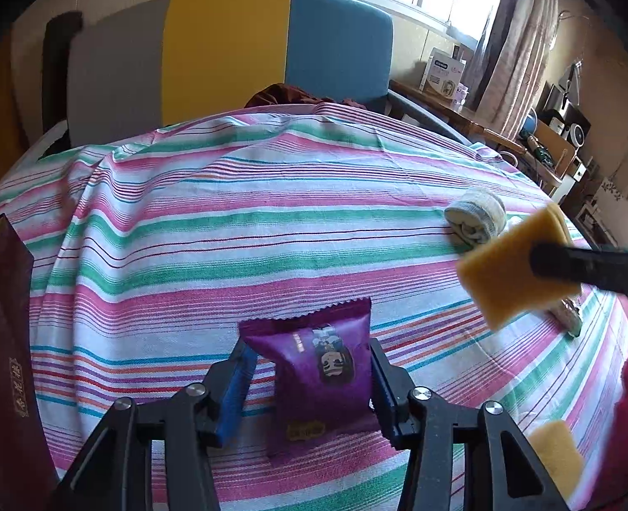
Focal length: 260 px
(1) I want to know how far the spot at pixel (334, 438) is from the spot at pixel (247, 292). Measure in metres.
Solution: About 0.090 metres
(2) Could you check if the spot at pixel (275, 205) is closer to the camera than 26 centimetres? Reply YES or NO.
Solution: YES
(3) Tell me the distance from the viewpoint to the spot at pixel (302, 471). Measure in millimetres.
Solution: About 81 millimetres
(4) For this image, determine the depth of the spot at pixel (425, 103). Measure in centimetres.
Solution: About 81.6 centimetres
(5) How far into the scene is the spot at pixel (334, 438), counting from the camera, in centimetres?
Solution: About 9.4 centimetres
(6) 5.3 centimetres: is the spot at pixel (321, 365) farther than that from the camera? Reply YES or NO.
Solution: YES
